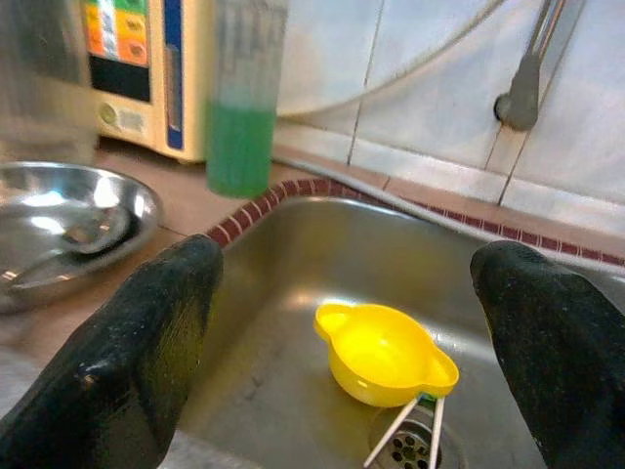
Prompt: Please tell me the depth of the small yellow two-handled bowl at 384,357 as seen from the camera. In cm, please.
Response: 37.7 centimeters

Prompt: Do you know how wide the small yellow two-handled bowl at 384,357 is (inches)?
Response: 4.5 inches

